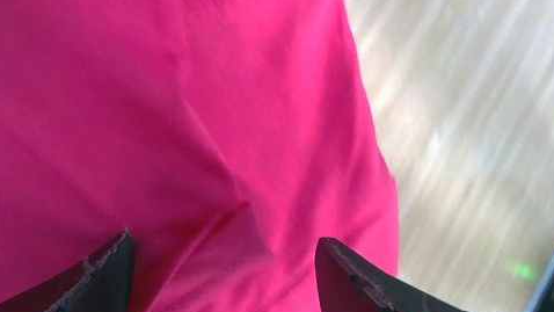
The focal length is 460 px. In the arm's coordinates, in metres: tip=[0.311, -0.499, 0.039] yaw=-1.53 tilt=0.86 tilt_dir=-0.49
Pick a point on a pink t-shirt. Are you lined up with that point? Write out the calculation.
Pink t-shirt: at (90, 70)
Spot straight below the gripper: (213, 232)
Offset right in the picture ≈ -0.039 m
Offset up in the picture ≈ 0.054 m
Picture right, in the arm's axes = (cos(yaw), sin(yaw)) = (cos(-1.53), sin(-1.53)) = (0.041, -0.999)
Picture up, in the arm's axes = (-sin(yaw), cos(yaw)) = (0.999, 0.041)
Move = offset right × picture right + offset up × picture up = -0.039 × (0.041, -0.999) + 0.054 × (0.999, 0.041) = (0.052, 0.041) m
Goal = tip + move = (0.311, -0.499) + (0.052, 0.041) = (0.363, -0.458) m
Distance to move = √(0.052² + 0.041²) = 0.066 m
Lined up (within 0.02 m)? 0.066 ≥ 0.02, so no
